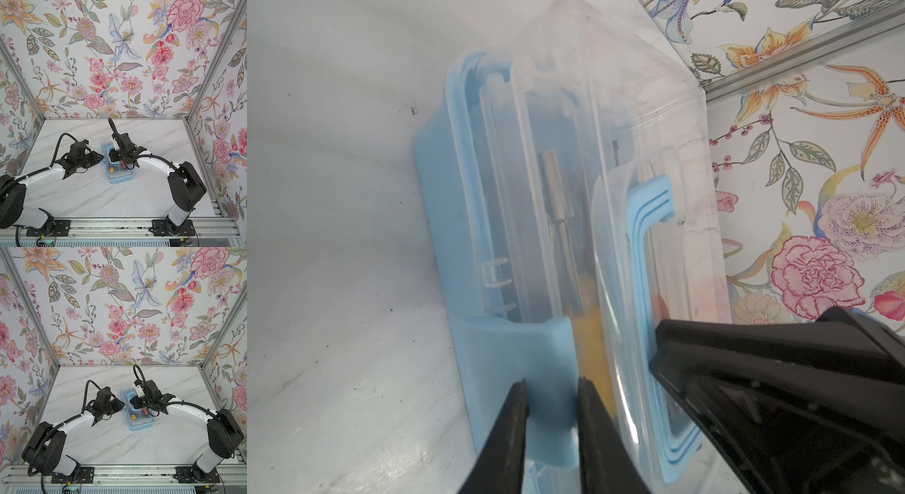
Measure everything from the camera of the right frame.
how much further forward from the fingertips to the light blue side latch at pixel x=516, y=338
1.0 cm

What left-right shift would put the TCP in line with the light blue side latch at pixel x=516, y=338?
1.1 cm to the left

